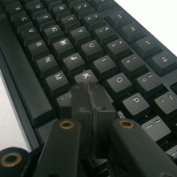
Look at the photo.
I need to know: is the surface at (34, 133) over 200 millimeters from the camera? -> No.
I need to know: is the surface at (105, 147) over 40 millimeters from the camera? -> Yes.
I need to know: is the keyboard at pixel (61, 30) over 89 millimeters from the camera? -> Yes.
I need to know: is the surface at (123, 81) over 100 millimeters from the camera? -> Yes.
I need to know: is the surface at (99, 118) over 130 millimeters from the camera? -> No.
